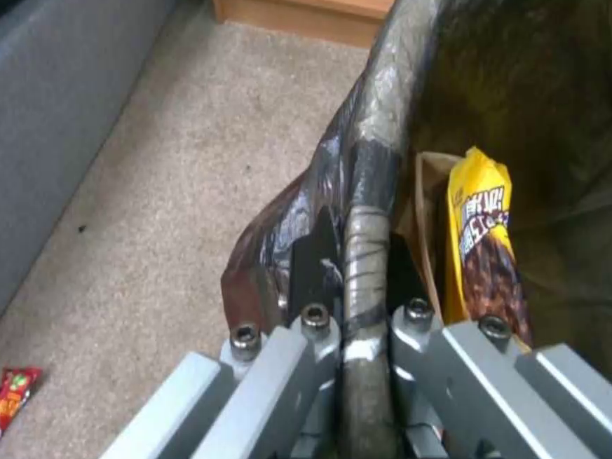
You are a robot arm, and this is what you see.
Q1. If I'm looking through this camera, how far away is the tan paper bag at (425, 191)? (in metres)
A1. That's 0.228 metres.

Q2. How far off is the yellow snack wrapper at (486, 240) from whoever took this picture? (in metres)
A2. The depth is 0.214 metres.

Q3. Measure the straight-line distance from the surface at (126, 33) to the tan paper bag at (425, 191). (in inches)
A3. My estimate is 20.6 inches.

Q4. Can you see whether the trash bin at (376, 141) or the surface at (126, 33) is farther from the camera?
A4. The surface at (126, 33) is further.

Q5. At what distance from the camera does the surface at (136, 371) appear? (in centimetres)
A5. 36.7 centimetres from the camera.

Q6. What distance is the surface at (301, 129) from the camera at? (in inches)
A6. Somewhere near 21.7 inches.

